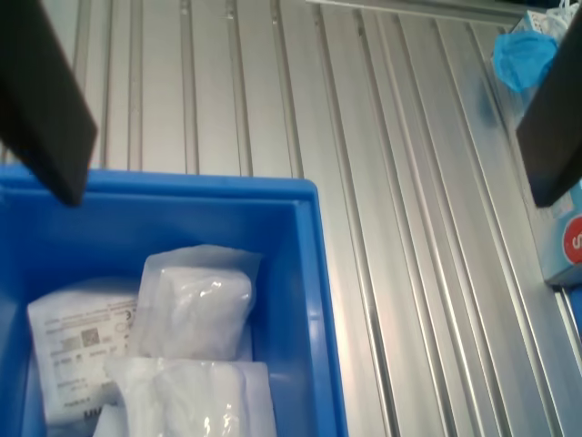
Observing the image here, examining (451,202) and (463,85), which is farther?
(463,85)

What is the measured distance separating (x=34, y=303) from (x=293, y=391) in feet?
0.492

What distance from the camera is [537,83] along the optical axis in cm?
47.2

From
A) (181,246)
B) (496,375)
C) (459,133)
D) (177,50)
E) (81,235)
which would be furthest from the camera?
(459,133)

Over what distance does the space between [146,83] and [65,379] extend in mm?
229

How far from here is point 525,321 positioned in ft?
1.356

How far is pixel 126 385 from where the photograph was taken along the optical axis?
26.5cm

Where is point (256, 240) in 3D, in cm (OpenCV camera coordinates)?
(-1.9, 1.5, 29.8)

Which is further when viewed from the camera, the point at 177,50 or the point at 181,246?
the point at 177,50

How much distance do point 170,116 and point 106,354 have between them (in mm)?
190

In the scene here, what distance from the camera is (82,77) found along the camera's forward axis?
0.412 m

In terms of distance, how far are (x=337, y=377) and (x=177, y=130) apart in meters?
0.246

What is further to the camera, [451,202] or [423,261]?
[451,202]

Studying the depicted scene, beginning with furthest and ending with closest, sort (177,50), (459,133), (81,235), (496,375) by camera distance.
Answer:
(459,133), (177,50), (496,375), (81,235)

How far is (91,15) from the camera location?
44.1cm

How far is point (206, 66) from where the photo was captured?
0.448m

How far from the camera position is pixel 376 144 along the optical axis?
0.456m

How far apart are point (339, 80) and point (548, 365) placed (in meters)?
0.276

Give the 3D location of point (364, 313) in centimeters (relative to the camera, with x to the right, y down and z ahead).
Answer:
(5.0, 7.0, 38.3)

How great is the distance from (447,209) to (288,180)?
21.5 cm

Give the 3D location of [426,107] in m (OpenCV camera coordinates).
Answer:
(0.119, -0.092, 0.490)

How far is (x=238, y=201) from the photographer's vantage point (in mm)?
264

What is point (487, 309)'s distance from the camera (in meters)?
0.410
